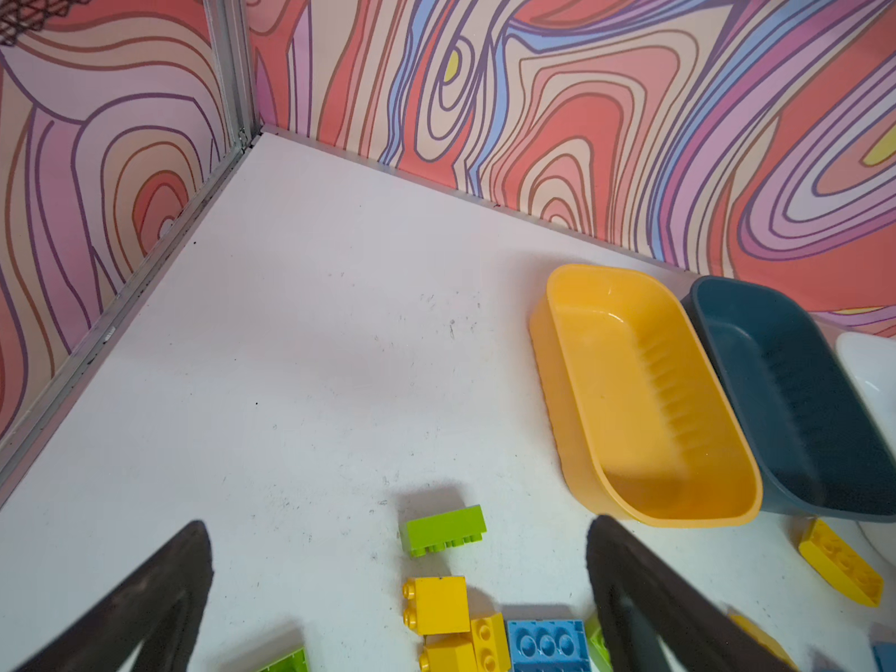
Side of the gripper the green lego at (452, 528) is on (as seen in the image): right
Toward the blue lego at (549, 645), the green lego at (452, 528) must move in the image in this vertical direction: down.
The sideways direction that takes the gripper away from the blue lego at (549, 645) is left.
